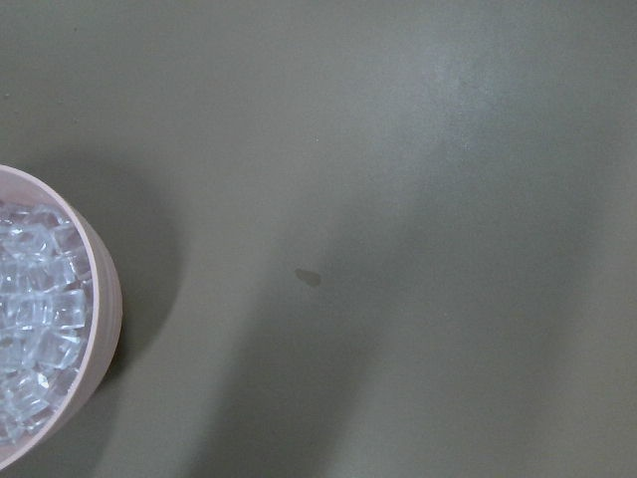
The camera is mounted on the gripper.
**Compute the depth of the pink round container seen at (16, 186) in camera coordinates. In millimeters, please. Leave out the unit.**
327

